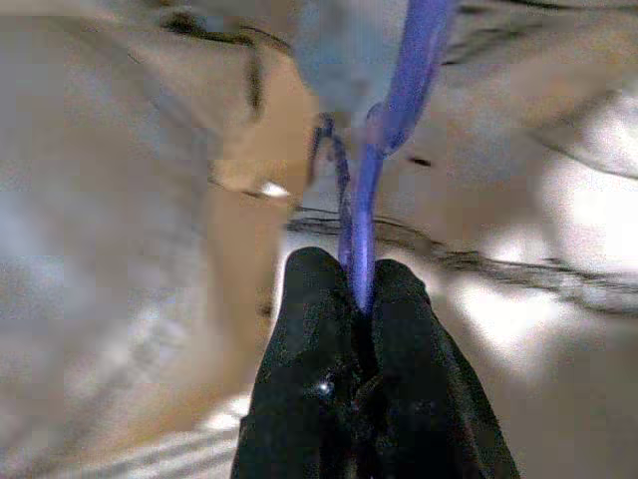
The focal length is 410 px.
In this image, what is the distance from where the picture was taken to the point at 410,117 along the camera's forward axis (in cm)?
7.2

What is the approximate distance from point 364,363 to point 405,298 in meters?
0.01

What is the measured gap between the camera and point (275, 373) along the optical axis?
2.40 inches

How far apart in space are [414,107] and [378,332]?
40 mm

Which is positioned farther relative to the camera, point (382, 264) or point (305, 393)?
point (382, 264)

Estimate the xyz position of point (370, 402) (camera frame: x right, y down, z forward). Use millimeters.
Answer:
(8, 25, 61)

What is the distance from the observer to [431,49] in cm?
6.4

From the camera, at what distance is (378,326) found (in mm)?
70

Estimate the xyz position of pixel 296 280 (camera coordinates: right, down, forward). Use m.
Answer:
(-0.004, 0.008, 0.073)

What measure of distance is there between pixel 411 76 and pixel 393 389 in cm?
5.0

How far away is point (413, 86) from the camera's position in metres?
0.07

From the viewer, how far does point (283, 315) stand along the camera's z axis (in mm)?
69

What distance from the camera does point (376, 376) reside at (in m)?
0.06

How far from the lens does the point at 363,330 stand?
0.07m

